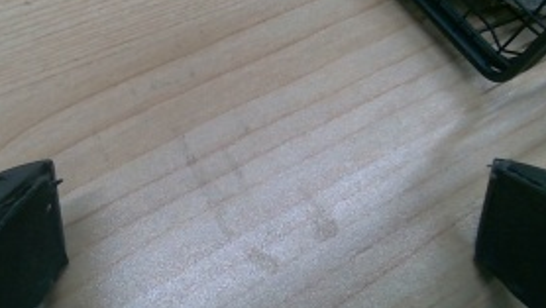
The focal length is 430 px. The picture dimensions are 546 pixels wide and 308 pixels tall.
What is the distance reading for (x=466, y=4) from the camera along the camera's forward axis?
0.448 feet

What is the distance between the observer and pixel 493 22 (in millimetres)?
135

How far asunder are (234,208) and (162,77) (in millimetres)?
44

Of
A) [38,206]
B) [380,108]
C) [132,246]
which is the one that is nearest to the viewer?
[38,206]

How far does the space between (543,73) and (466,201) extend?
0.160ft

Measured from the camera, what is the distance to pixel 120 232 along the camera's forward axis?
0.097 metres

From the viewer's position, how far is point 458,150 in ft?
0.376

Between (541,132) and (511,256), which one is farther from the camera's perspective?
(541,132)

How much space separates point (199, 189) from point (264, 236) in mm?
19

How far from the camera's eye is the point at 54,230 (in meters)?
0.077

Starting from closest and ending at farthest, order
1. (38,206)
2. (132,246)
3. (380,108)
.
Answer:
(38,206) → (132,246) → (380,108)

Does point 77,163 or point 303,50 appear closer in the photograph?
point 77,163

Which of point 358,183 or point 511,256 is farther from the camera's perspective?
point 358,183

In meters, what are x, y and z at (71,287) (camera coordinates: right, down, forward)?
(-0.045, 0.030, 0.091)

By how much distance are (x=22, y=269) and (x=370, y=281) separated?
71 mm

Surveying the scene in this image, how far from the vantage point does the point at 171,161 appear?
0.106 m

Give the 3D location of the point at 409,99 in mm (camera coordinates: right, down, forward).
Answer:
(37, -15, 121)

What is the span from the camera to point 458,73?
0.126 m

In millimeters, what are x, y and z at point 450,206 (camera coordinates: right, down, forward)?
(42, 13, 107)

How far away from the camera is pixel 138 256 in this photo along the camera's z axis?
95mm

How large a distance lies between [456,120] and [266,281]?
66 millimetres

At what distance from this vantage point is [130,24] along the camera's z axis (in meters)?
0.125

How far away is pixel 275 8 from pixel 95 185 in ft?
0.248
